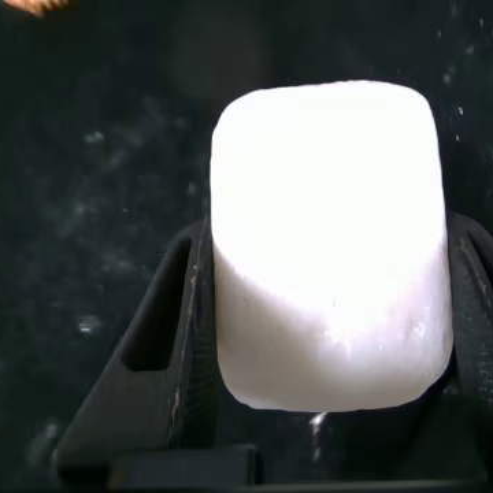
### is the white soap bar less than 10 cm across
[A] No
[B] Yes
B

### Holding the camera still, in which sideways direction must the white soap bar be moved to be centred in the image?
[A] right
[B] left
B

